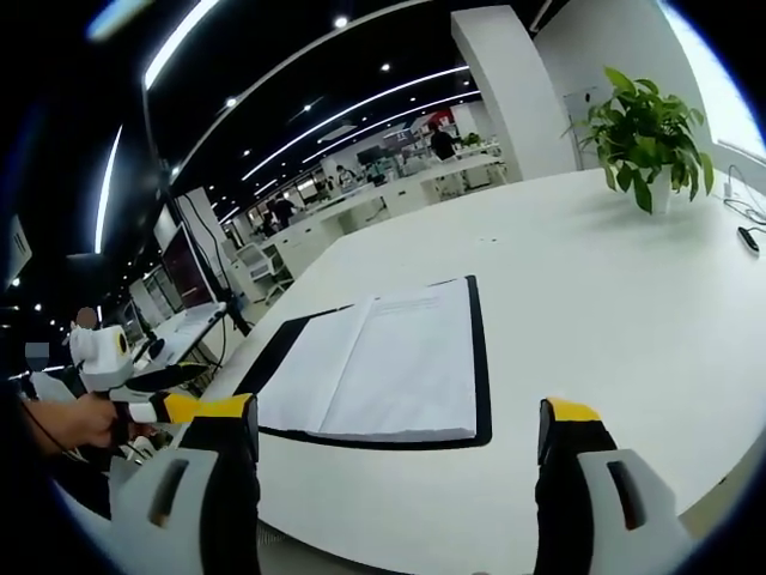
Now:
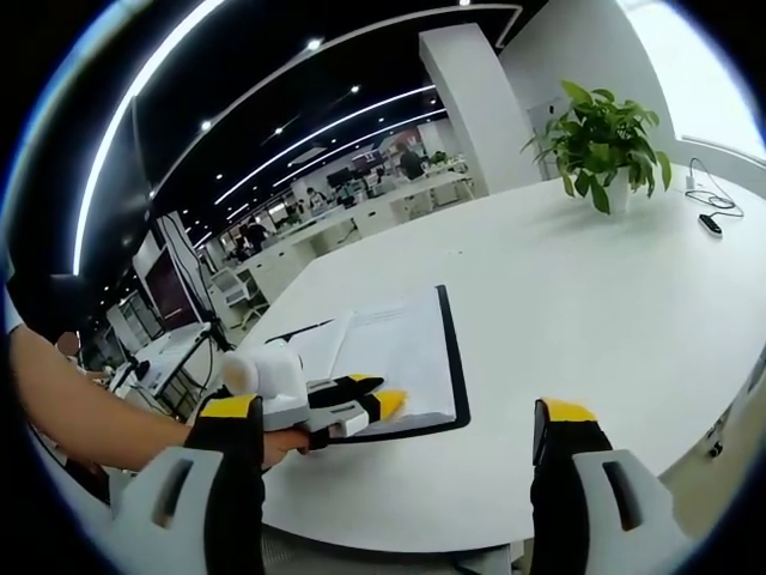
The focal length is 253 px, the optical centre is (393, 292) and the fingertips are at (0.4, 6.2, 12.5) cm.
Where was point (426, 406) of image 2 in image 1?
[445, 418]
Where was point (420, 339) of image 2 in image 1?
[445, 334]
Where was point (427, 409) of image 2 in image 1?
[447, 422]
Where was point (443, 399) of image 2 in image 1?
[464, 410]
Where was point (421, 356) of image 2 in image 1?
[445, 354]
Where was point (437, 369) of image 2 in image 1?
[460, 371]
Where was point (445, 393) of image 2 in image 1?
[467, 402]
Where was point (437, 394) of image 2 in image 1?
[458, 403]
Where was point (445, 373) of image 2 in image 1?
[470, 378]
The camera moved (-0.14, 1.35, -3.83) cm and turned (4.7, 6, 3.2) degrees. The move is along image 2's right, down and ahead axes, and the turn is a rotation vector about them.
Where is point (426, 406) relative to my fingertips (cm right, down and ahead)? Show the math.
Same point in image 1: (445, 418)
Lens distortion: small
With the camera's turn undone = (445, 418) rotated by (-4.7, -6, -3.2) degrees = (427, 440)
Shift in y = 440 - 406 = 34 px
Pixels from centre = 440 - 292 = 148 px
Depth = (focal length * move down - pixels from centre * move ahead) / shift = (253 * 1.35 - 148 * (-3.83)) / 34 = (341.55 - (-566.84)) / 34 = 908.39 / 34 = 26.7 cm
Right of the camera ~ 3.8 cm
Down from the camera ~ 13.0 cm
From the fingertips = (right, down, depth) - fingertips = (3.8, 13.0, 26.7) - (0.4, 6.2, 12.5) = (3.4, 6.8, 14.2) cm
Between the fingers? no
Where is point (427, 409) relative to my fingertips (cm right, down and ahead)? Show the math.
Same point in image 1: (447, 422)
Lens distortion: too large to triangulate
Depth ~ 25.7 cm
Right of the camera ~ 3.8 cm
Down from the camera ~ 12.8 cm
From the fingertips = (right, down, depth) - fingertips = (3.8, 12.8, 25.7) - (0.4, 6.2, 12.5) = (3.4, 6.6, 13.2) cm
Between the fingers? no
